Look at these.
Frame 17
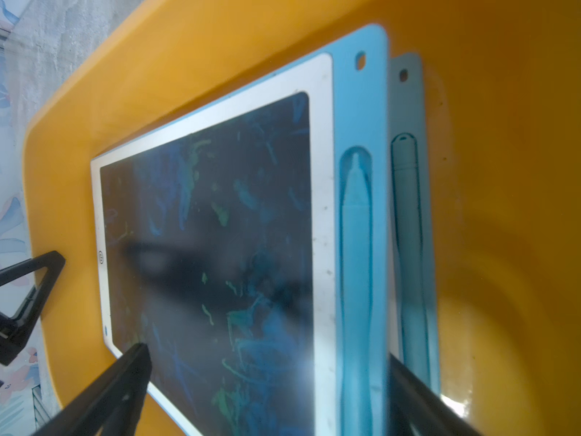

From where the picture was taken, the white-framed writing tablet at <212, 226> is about 130 millimetres away.
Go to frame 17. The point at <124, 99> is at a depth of 153 millimetres.
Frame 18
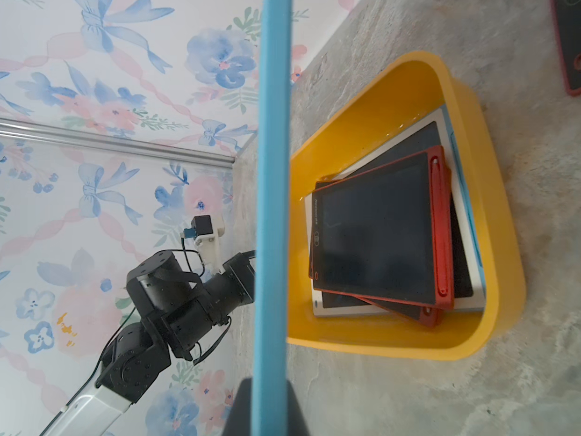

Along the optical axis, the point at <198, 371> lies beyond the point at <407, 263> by 587 millimetres.
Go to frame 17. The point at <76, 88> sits 144 millimetres from the camera.
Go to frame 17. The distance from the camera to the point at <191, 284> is 147 millimetres.
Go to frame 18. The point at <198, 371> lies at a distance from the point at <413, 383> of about 740 millimetres.
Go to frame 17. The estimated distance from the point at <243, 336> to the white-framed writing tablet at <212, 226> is 56 millimetres.
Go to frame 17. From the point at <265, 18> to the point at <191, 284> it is 137 millimetres.
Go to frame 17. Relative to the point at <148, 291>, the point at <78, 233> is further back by 48 millimetres.
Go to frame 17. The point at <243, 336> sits 126 millimetres from the camera.
